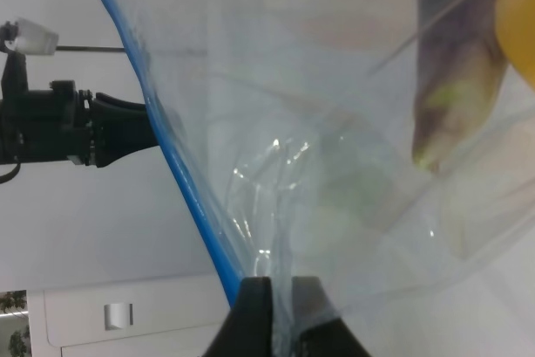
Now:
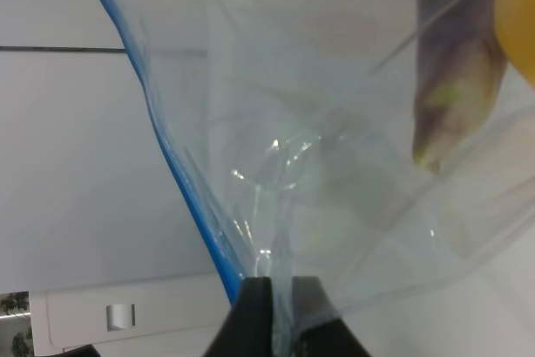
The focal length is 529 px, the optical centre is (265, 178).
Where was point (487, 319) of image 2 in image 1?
[486, 323]
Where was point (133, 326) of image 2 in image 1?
[131, 326]
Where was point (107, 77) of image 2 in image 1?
[105, 76]
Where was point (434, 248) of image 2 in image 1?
[432, 250]
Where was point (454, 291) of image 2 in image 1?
[452, 294]
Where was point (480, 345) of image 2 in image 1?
[478, 348]
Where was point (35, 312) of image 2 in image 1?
[32, 311]
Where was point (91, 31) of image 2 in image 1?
[88, 30]
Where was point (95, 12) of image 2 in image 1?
[93, 11]
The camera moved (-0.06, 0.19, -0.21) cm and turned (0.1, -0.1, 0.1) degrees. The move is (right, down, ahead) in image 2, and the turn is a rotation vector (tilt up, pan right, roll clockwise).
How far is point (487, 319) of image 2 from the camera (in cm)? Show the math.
Same point in image 1: (486, 323)
Lens distortion: small
With the camera's turn undone = (486, 323) rotated by (-0.1, 0.1, -0.1) degrees = (487, 324)
Disparity in y = 324 - 319 = 5 px, too small to triangulate
Depth by eye ≈ 27.3 cm
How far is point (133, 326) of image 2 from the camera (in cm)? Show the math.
Same point in image 1: (131, 326)
Lens distortion: small
With the camera's turn undone = (131, 326) rotated by (-0.1, 0.1, -0.1) degrees = (132, 327)
Disparity in x = 132 - 133 = -1 px, too small to triangulate
Depth by eye ≈ 137.6 cm
